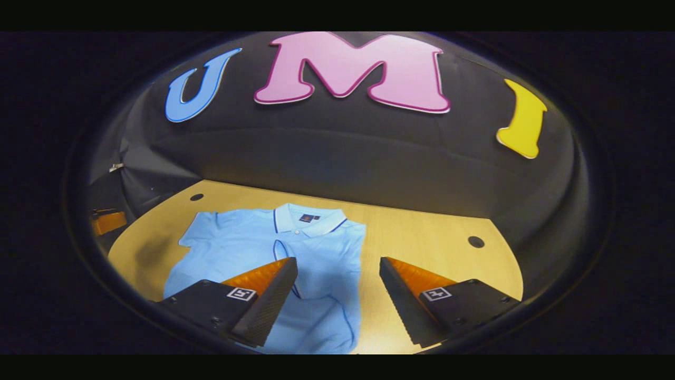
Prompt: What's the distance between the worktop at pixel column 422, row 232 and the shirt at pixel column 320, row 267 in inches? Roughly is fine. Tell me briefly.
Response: Looks like 11 in.

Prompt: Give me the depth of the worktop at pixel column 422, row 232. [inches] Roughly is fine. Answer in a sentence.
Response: I'd estimate 14 in.

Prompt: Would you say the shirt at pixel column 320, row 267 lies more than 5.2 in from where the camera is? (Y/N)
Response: Y

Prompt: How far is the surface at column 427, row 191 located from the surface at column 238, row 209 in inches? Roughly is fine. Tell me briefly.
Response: Close to 20 in.

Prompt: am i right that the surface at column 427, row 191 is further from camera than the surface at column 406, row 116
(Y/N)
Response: Y

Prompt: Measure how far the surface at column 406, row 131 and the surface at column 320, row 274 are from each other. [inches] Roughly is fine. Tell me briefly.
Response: Straight line: 14 in.

